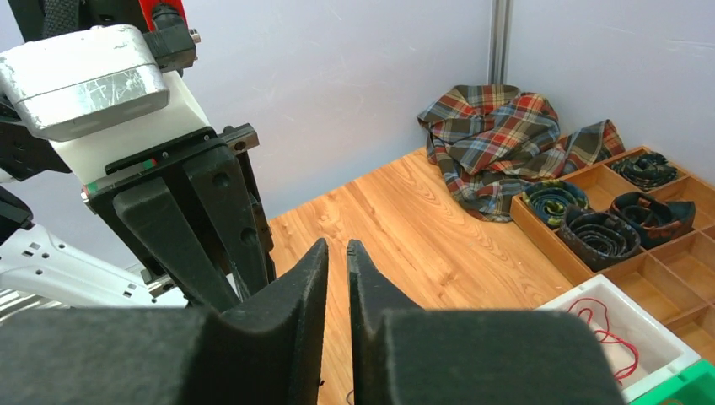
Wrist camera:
**Sideways, where's the green tray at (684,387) compared to the fingertips?
Options: left 13.1 in | right 13.1 in**
right 13.1 in

**Does the TCP fall short of the green tray after 0.78 in along its heading?
Options: No | Yes**
No

